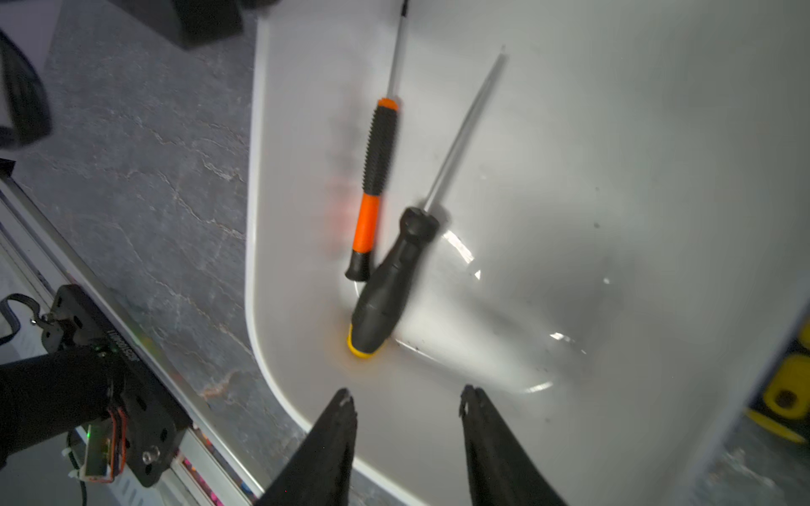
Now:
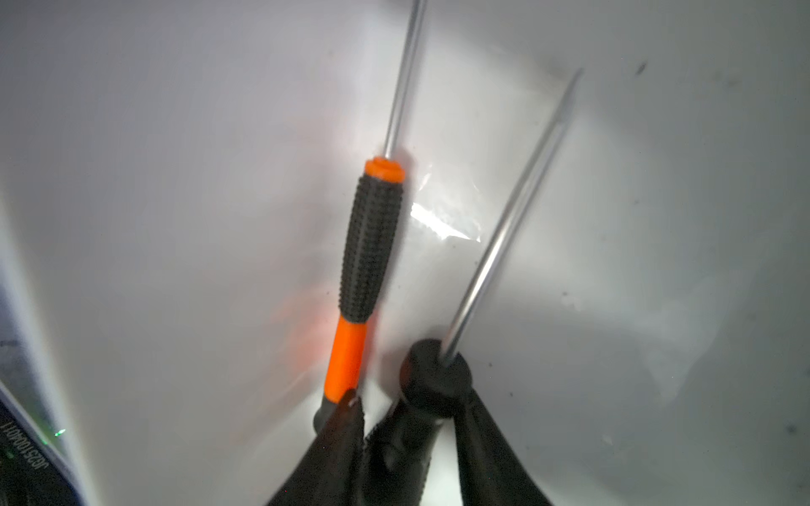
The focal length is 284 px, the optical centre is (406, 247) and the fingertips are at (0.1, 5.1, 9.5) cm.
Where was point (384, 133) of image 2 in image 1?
[387, 85]
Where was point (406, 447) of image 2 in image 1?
[401, 263]
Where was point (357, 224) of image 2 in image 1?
[374, 136]
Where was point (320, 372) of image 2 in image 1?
[349, 240]
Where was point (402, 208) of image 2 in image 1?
[395, 127]
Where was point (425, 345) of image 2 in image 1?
[408, 208]
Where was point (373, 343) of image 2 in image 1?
[378, 219]
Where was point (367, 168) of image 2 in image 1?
[378, 104]
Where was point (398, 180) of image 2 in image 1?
[395, 111]
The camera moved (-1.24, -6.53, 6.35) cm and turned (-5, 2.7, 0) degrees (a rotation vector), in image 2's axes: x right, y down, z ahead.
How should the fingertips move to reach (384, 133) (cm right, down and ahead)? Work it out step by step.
Same point in image 1: (387, 85)
Lens distortion: small, but non-square pixels can throw off triangulation
Estimated depth: about 8.5 cm
Right of the camera: about -0.6 cm
Down from the camera: about -3.2 cm
From the fingertips = (right, down, depth) - fingertips = (-0.6, -3.2, 8.5) - (0.1, 5.1, 9.5) = (-0.7, -8.3, -1.0) cm
Would closing now pinch that exact spot? no
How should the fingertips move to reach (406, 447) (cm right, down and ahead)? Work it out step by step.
Same point in image 1: (401, 263)
Lens distortion: small
Corrected for the turn = (401, 263) rotated by (5, -2.7, 0) degrees = (388, 238)
Disparity in y = 238 - 447 = -209 px
Pixels from centre = 238 - 247 = -9 px
Depth = (focal length * move down - pixels from centre * move ahead) / disparity = (284 * (-6.53) - (-9) * 6.35) / (-209) = (-1854.52 - (-57.15)) / (-209) = -1797.37 / (-209) = 8.6 cm
Right of the camera: about 0.0 cm
Down from the camera: about 5.6 cm
From the fingertips = (right, down, depth) - fingertips = (0.0, 5.6, 8.6) - (0.1, 5.1, 9.5) = (-0.1, 0.5, -0.9) cm
Would closing now pinch that exact spot? yes
